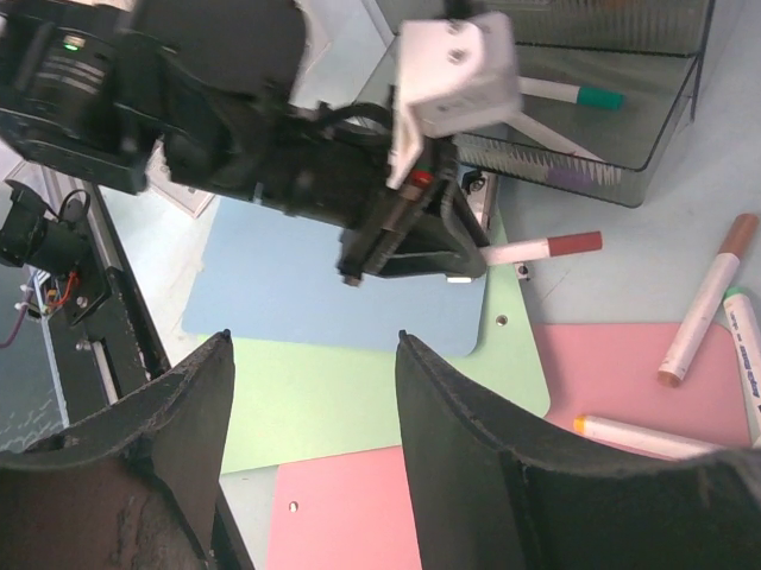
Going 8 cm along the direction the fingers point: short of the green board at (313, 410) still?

yep

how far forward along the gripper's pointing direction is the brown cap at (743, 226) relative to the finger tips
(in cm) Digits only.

14.8

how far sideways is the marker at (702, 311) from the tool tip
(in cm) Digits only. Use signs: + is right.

+23.7

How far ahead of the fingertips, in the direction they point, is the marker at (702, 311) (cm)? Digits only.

10.2

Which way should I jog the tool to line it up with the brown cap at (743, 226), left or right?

right

